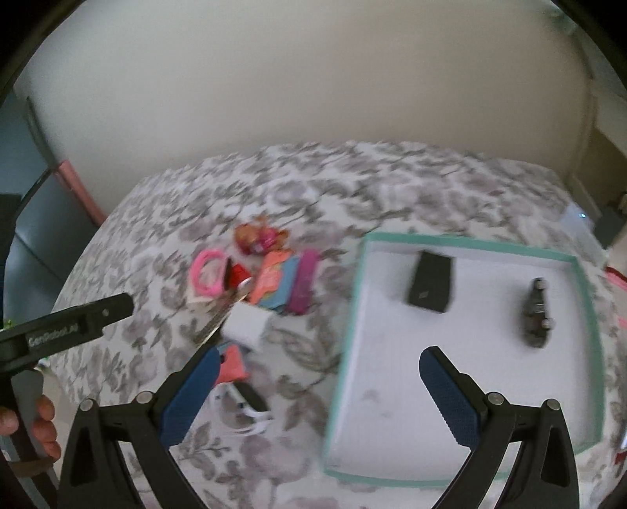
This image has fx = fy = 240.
* **pixel (235, 174) → pixel (488, 384) length (mm):** 542
* **measured depth of pixel (117, 357) (mm):** 254
* **depth order pixel (319, 208) vs pixel (235, 174) - farther:** pixel (235, 174)
* **pixel (319, 208) / pixel (425, 141) distance (mm):** 310
* **camera range to pixel (357, 332) (mm):** 217
* **real distance pixel (221, 79) to pixel (357, 332) (mm):** 621
